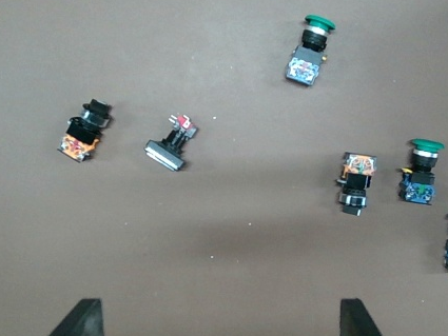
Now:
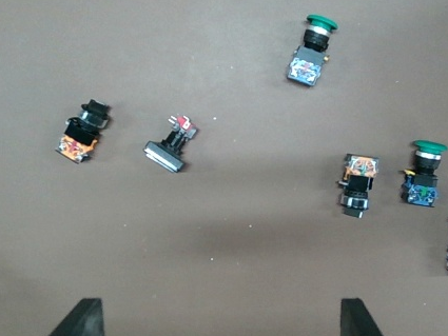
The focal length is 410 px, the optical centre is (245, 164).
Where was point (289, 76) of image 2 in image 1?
[288, 75]
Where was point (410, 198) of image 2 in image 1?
[408, 196]
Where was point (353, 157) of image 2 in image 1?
[351, 155]
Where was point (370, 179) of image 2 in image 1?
[368, 177]
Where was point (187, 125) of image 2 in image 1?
[187, 124]
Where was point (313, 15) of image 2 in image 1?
[311, 15]
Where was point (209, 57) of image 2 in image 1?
[208, 57]
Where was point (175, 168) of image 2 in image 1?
[176, 166]
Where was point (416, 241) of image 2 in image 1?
[414, 239]
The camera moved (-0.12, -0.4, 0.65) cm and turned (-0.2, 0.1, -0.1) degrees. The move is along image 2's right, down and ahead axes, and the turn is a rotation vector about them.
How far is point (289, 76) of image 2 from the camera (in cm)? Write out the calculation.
Match in image 1: (288, 75)
Lens distortion: small
Corrected for the turn = (288, 75) rotated by (0.2, -0.1, 0.1) degrees = (287, 74)
Parallax in x = 287 - 289 = -2 px, too small to triangulate
Depth by eye ≈ 48.0 cm
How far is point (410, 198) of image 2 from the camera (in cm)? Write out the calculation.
Match in image 1: (408, 196)
Lens distortion: small
Corrected for the turn = (408, 196) rotated by (0.2, -0.1, 0.1) degrees = (407, 195)
Parallax in x = 407 - 410 = -3 px, too small to triangulate
Depth by eye ≈ 50.0 cm
